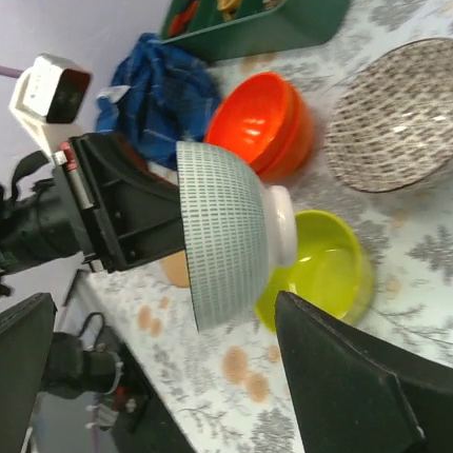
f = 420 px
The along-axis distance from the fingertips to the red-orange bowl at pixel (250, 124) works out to 31.6 centimetres.
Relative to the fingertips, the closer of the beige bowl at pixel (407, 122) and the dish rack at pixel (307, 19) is the beige bowl.
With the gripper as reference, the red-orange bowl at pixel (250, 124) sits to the right.
